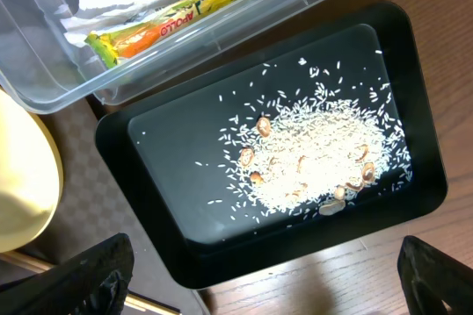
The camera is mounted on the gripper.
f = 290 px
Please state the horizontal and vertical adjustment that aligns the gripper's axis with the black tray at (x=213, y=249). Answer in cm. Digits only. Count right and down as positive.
[-5.5, 15.4]
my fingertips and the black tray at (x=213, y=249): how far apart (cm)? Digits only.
23.7
